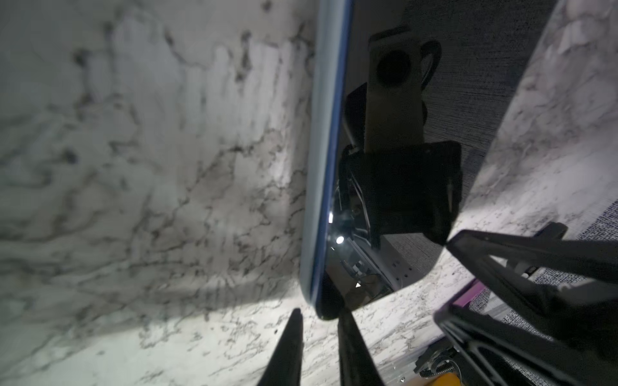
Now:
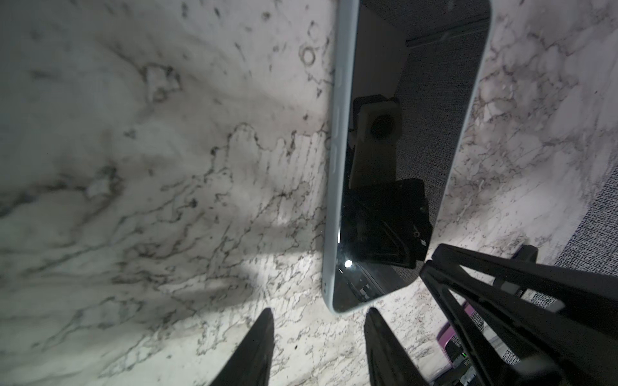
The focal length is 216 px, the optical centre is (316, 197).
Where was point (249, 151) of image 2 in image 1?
[159, 65]
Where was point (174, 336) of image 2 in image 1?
[101, 333]
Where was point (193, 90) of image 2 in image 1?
out of view
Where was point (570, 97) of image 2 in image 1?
out of view
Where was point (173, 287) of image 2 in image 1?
[75, 278]
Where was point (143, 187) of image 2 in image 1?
out of view
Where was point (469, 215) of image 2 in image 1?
[502, 187]
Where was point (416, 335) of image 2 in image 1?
[415, 312]
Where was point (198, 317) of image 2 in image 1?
[131, 311]
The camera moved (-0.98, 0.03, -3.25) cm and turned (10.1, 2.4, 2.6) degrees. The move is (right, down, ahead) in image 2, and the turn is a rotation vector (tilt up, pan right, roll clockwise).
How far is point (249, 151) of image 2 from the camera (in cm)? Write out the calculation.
Match in image 1: (159, 65)
Lens distortion: small, but non-square pixels can throw off triangulation
Estimated depth ≈ 7.8 cm
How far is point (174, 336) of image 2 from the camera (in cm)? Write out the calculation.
Match in image 1: (101, 333)
Lens distortion: small, but non-square pixels can throw off triangulation
Estimated depth ≈ 9.0 cm
